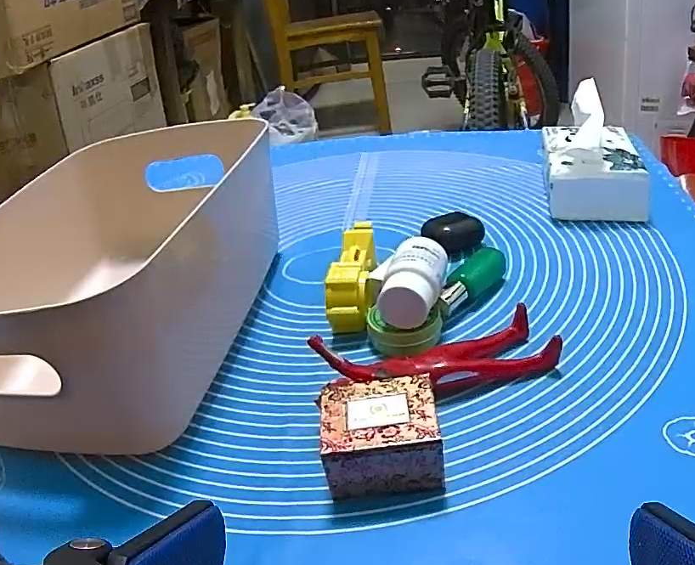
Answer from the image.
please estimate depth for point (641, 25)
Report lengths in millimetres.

1443 mm

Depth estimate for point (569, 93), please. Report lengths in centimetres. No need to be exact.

211 cm

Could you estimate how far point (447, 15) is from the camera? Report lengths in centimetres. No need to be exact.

332 cm

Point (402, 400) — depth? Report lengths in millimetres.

320 mm

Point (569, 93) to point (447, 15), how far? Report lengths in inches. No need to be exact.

58 in

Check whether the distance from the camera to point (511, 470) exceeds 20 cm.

yes

